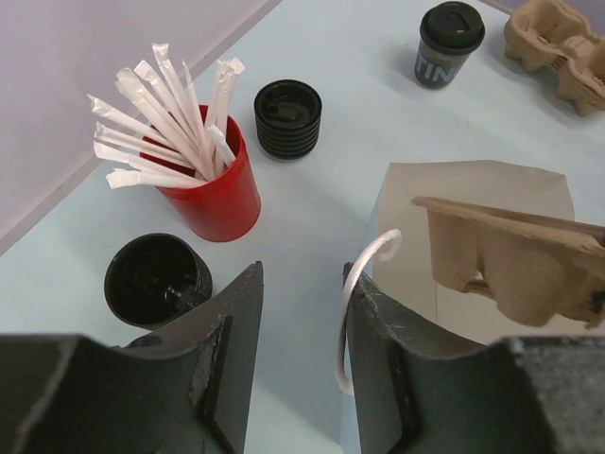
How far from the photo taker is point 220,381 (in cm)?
7.6

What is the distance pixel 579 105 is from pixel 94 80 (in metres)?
0.704

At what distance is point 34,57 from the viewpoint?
41.3 cm

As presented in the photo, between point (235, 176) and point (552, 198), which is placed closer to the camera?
point (552, 198)

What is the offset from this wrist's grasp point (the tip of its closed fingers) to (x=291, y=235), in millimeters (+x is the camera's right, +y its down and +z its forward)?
(-17, -10, 352)

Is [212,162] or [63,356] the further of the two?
[212,162]

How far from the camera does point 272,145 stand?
1.660 feet

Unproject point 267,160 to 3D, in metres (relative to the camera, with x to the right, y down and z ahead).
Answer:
(-0.057, -0.102, 0.544)

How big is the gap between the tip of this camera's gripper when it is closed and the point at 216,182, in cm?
24.0

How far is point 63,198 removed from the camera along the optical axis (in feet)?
1.734

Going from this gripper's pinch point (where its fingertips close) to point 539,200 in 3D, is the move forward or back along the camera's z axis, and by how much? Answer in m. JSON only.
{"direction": "forward", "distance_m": 0.099}

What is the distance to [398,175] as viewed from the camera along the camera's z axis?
24.6 cm

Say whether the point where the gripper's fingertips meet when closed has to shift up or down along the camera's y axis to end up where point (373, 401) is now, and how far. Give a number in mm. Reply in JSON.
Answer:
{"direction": "down", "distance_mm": 21}

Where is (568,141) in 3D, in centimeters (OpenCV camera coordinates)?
(39.9, -13.4, 55.5)

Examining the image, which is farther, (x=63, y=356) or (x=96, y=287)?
(x=96, y=287)

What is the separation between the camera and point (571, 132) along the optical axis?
0.560m

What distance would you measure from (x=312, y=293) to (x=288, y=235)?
0.278ft

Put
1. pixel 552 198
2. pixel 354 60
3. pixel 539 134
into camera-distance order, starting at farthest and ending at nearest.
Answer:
pixel 354 60
pixel 539 134
pixel 552 198

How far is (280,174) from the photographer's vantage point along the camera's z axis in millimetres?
535

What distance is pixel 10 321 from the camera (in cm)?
46.2

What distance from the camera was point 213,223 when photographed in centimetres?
43.9

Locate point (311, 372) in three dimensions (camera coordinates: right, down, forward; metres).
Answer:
(0.007, 0.170, 0.439)

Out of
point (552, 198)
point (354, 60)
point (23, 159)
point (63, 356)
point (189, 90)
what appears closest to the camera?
point (63, 356)

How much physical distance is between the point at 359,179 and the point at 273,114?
0.492 feet

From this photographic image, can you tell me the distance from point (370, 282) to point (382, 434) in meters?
0.050

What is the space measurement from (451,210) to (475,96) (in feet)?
1.682

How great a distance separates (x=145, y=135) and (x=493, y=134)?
490 millimetres
